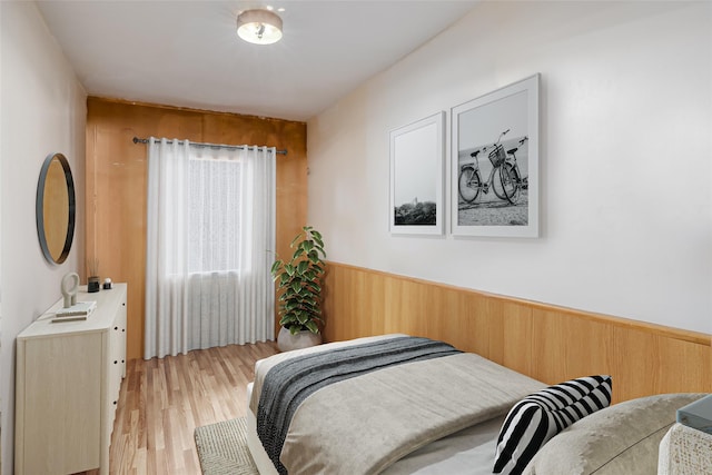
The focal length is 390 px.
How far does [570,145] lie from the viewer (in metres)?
1.80

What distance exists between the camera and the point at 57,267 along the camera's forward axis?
2.75 meters

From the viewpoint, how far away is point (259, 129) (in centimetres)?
460

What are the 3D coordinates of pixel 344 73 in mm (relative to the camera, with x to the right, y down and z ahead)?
(-100, -1394, 3283)

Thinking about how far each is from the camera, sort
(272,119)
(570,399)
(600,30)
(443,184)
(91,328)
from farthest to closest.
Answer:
(272,119) → (443,184) → (91,328) → (600,30) → (570,399)

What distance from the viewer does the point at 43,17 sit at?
237 centimetres

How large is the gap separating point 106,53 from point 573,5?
3118 mm

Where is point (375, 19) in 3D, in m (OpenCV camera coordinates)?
(0.12, -1.36, 2.41)

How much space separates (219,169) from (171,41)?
5.73ft

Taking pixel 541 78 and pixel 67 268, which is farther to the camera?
pixel 67 268

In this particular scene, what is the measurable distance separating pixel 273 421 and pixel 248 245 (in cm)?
287

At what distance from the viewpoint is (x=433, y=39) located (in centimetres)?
265

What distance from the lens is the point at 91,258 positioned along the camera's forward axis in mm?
3854

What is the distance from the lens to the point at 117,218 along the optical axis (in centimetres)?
396

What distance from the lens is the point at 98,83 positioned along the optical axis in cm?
350

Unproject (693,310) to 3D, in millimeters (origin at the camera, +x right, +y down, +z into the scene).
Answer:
(1209, 263, 1380)

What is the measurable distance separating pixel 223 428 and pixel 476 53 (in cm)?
290

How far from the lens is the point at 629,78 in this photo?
1580mm

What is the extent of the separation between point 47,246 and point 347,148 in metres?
2.51

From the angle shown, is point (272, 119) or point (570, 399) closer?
point (570, 399)

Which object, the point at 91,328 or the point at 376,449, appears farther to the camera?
the point at 91,328

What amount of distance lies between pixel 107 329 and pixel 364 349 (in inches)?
56.4

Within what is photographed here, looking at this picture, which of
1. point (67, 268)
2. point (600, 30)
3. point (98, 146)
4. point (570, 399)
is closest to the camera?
point (570, 399)
